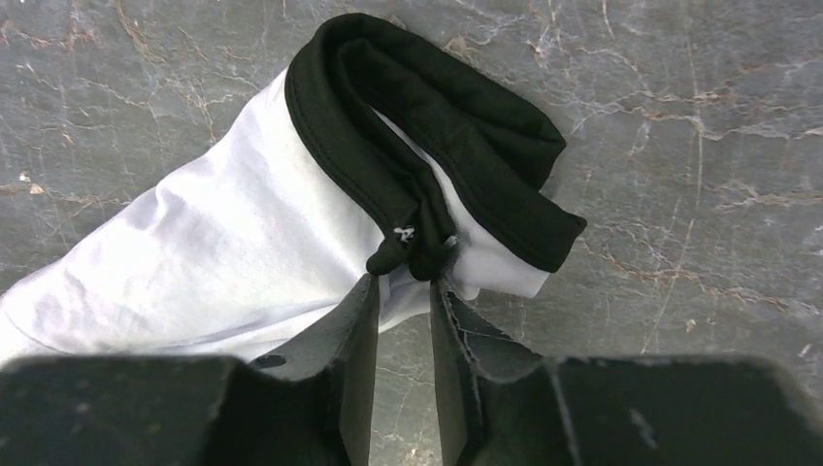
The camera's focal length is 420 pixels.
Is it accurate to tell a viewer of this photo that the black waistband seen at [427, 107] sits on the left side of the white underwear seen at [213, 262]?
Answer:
no
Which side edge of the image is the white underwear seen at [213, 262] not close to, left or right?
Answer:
right
